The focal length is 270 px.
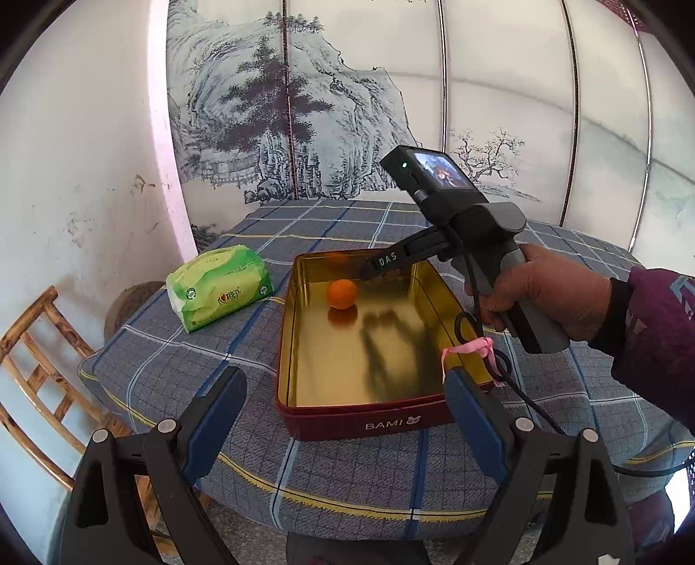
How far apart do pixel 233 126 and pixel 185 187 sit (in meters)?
0.327

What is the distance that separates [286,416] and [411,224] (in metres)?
0.522

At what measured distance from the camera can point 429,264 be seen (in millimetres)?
329

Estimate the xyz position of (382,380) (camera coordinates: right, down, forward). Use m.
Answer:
(0.035, 0.081, 0.247)

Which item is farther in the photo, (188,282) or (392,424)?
(188,282)

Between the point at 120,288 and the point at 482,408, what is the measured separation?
106.7cm

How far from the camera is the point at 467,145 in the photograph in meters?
0.703

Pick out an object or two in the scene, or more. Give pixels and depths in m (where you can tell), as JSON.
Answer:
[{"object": "green tissue pack", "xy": [219, 285], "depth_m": 0.308}, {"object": "wooden chair", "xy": [34, 350]}, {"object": "black cable", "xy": [534, 409]}, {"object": "red tin", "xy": [365, 424], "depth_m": 0.184}]

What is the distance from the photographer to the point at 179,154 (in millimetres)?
781

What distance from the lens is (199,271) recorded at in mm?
309

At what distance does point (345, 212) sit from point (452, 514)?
2.150ft

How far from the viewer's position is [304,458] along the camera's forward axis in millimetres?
183

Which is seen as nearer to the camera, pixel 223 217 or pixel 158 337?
pixel 158 337

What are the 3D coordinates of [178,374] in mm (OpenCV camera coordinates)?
(-183, 87, 243)

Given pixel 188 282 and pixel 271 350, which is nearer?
pixel 271 350

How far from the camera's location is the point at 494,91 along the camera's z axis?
22.25 inches

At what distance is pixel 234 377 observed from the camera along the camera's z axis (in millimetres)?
98

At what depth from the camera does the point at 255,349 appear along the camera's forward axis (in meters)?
0.279
